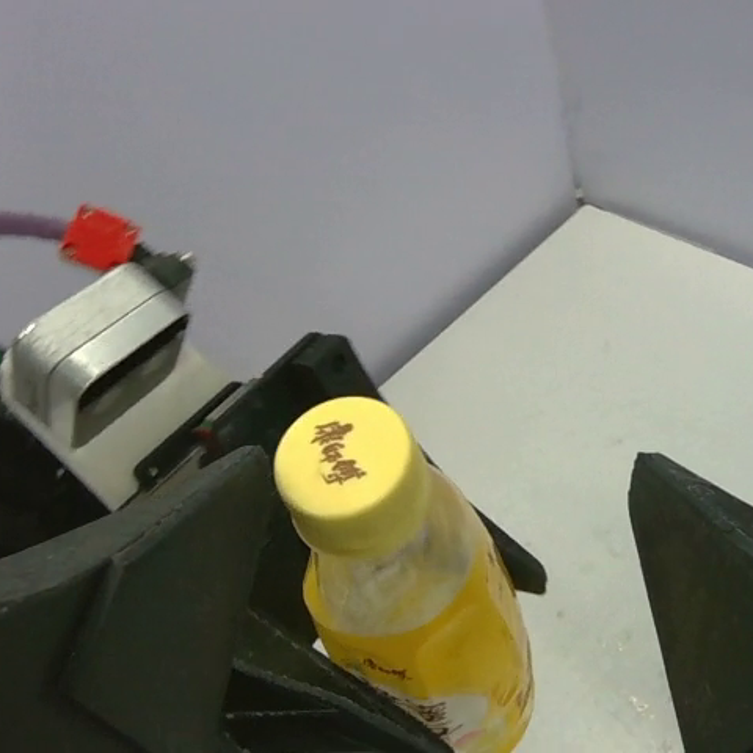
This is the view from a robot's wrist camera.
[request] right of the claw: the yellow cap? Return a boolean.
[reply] false
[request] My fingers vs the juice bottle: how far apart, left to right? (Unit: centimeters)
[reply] left 1.0 centimeters
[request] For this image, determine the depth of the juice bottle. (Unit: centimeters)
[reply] 16.5 centimeters
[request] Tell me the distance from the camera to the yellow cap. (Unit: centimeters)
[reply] 14.4 centimeters
